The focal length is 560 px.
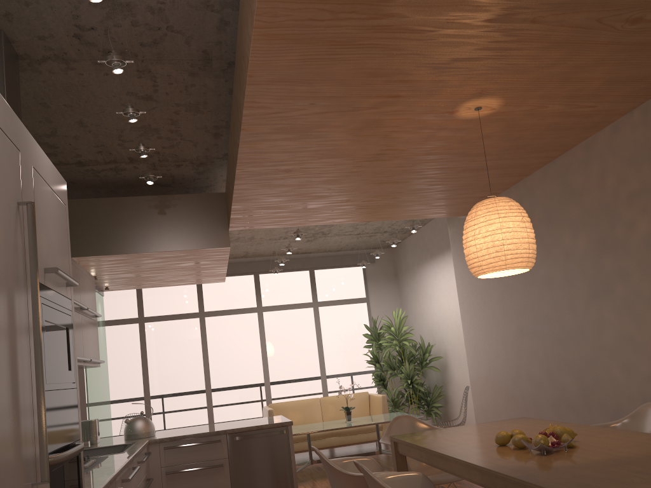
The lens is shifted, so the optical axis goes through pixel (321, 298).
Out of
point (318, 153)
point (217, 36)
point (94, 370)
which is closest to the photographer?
point (217, 36)

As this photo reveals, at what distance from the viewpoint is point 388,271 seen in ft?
34.9

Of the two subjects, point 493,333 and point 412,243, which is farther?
point 412,243

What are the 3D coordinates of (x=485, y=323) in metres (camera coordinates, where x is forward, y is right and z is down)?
(5.96, 1.74, 0.26)

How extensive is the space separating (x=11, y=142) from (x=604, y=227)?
382 centimetres

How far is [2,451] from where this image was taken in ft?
4.84

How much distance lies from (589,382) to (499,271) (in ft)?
6.02

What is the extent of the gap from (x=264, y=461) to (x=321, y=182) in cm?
237

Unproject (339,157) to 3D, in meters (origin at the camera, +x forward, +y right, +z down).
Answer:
(4.00, 0.13, -1.00)

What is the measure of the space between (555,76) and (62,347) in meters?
2.88

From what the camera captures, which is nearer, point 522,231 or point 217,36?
point 522,231

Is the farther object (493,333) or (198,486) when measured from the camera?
(493,333)

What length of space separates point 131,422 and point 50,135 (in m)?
2.44

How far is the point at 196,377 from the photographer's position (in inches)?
381

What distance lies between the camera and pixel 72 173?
5303 mm

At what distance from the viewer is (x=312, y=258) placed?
10325 mm

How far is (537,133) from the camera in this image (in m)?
3.95

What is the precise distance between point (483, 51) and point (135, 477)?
3318 millimetres

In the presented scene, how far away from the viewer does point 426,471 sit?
445 centimetres

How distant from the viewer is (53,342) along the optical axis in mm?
2074

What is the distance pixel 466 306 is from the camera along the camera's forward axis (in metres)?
6.36

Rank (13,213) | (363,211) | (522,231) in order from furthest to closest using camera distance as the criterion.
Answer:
(363,211) → (522,231) → (13,213)

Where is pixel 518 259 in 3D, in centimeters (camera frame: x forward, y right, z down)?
(314, 110, -22)
